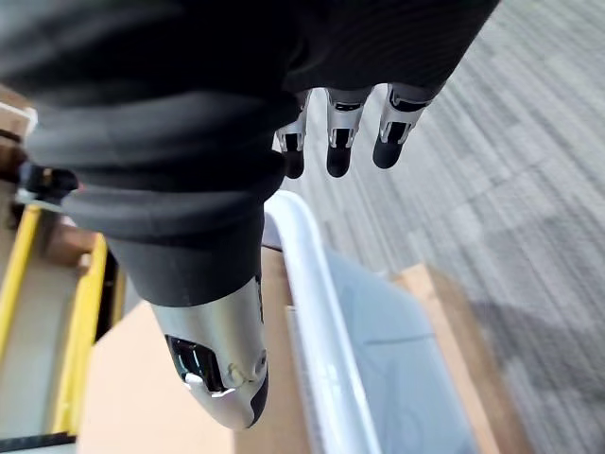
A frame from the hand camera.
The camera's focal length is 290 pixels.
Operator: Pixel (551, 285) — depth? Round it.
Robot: 20 inches.
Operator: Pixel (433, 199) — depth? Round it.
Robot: 27 inches.
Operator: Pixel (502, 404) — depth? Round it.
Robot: 18 inches.
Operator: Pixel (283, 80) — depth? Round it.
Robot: 2 inches.
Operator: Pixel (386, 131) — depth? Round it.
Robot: 6 inches.
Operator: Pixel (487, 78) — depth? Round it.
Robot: 26 inches.
